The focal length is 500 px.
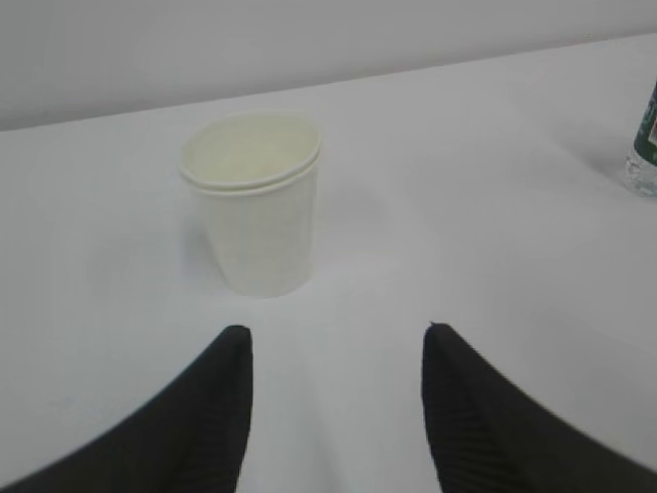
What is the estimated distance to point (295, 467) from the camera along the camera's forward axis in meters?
0.208

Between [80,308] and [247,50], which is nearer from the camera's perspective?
[80,308]

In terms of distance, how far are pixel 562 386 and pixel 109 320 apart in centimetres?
22.9

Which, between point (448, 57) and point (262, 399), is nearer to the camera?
point (262, 399)

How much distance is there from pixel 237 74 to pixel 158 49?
75mm

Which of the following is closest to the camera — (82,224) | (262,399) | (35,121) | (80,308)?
(262,399)

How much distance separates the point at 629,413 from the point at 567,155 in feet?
0.728

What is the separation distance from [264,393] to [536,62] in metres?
0.463

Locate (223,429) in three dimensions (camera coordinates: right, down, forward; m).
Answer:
(-0.018, 0.035, 0.088)

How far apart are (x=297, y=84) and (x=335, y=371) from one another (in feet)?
1.179

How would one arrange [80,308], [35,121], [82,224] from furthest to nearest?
[35,121] > [82,224] > [80,308]

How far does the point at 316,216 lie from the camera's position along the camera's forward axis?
0.339 metres

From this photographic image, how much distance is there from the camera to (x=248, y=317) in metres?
0.272

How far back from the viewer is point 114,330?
10.56 inches

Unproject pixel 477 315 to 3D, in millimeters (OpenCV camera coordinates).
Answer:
(79, 46, 268)

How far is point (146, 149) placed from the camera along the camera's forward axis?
0.414 m

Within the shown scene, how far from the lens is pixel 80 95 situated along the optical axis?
47.1cm

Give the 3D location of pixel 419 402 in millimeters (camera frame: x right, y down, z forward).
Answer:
(41, 78, 230)

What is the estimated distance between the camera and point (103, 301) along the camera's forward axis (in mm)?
284

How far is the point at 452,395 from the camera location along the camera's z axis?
9.3 centimetres

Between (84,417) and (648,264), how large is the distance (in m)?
0.309

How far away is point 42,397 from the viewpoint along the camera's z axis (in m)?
0.237

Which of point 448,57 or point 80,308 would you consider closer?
point 80,308
